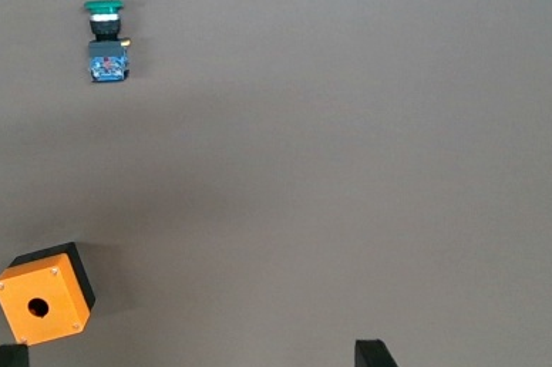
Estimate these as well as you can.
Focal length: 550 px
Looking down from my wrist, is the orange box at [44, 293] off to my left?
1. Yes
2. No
1
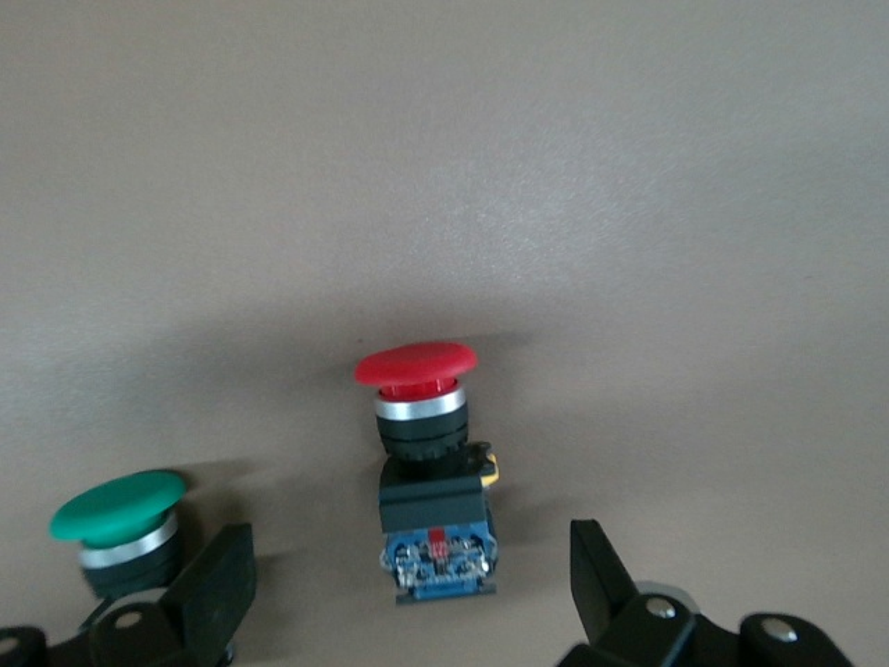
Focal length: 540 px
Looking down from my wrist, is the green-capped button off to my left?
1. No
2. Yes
2
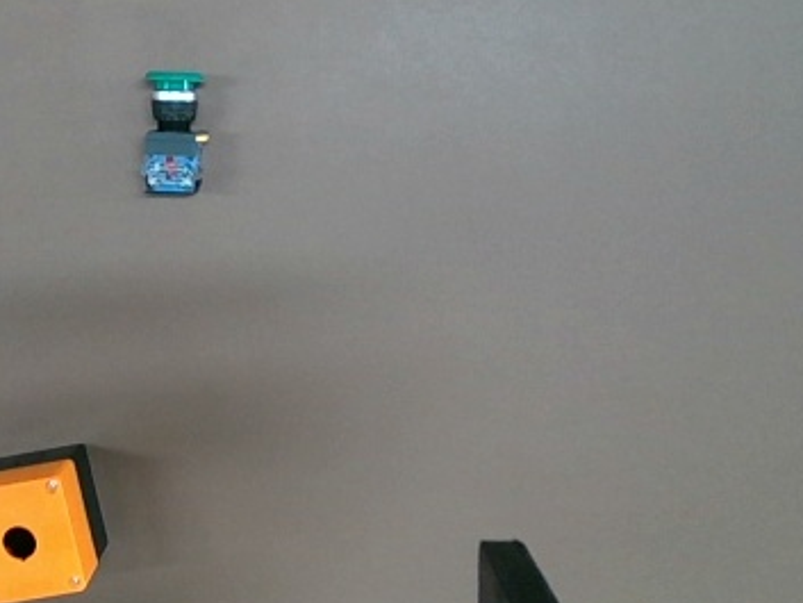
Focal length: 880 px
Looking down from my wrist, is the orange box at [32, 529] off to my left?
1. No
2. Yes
2
